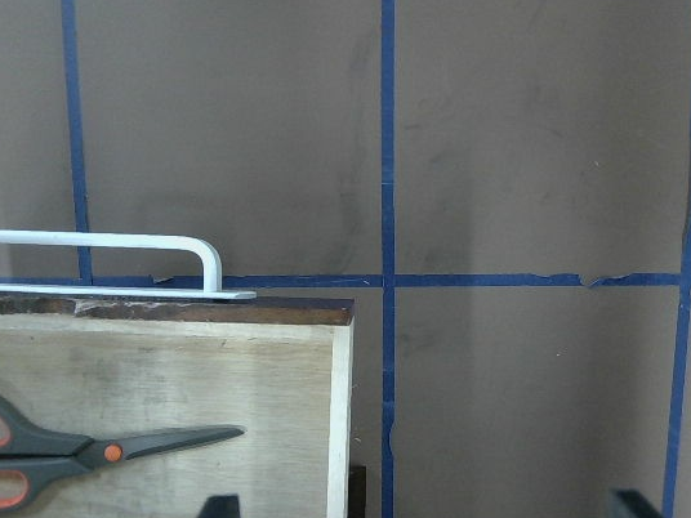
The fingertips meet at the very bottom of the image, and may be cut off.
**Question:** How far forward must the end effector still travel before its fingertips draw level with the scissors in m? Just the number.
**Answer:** 0.20

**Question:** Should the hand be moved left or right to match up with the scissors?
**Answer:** left

